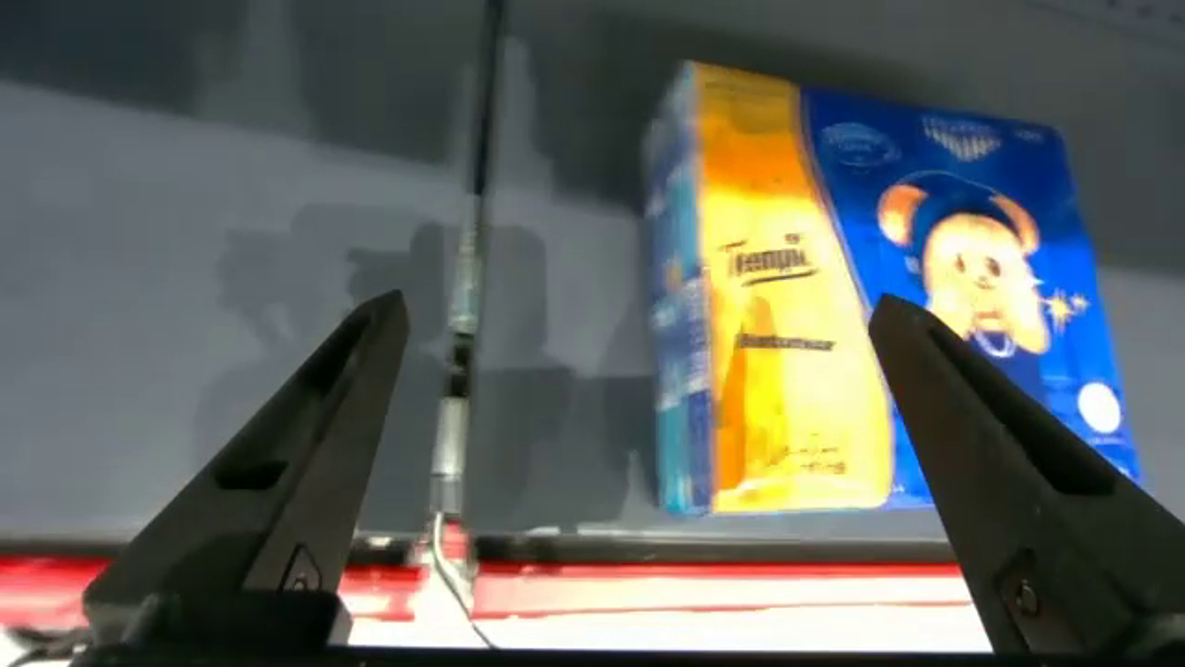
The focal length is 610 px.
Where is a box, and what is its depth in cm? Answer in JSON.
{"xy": [871, 278], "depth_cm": 19.4}
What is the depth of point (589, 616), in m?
0.201
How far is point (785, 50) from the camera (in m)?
0.280
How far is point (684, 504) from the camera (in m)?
0.189
